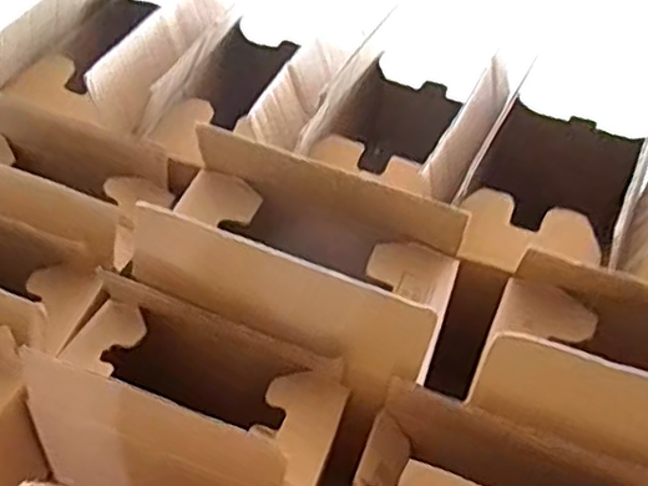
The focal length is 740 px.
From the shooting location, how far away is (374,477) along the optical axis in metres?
0.50

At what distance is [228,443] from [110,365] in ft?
0.35

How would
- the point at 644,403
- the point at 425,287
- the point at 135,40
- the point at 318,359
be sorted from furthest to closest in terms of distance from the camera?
the point at 135,40 → the point at 425,287 → the point at 318,359 → the point at 644,403

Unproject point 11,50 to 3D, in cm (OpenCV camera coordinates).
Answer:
(-27.2, -16.6, 65.0)

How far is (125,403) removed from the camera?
1.484 ft

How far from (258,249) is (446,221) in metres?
0.16

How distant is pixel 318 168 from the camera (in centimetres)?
58.8

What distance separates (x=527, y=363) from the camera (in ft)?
1.54

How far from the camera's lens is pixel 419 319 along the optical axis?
1.578 feet

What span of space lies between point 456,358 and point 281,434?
16.5 centimetres

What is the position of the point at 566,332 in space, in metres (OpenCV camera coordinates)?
(0.174, 0.065, 0.543)

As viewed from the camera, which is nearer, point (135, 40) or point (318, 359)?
point (318, 359)

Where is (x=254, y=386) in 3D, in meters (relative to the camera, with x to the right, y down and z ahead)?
(-0.049, 0.102, 0.514)

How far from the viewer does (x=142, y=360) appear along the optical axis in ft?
1.68

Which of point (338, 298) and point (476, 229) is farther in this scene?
point (476, 229)

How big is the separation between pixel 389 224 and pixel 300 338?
128 millimetres

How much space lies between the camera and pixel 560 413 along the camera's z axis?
18.31 inches

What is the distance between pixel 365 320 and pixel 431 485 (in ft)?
0.37

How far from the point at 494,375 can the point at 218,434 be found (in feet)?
0.59

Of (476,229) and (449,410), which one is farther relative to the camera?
(476,229)

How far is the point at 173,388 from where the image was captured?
0.52 meters

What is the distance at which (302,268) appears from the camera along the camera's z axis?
49.9 cm

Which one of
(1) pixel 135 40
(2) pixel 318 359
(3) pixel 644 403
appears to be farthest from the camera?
(1) pixel 135 40
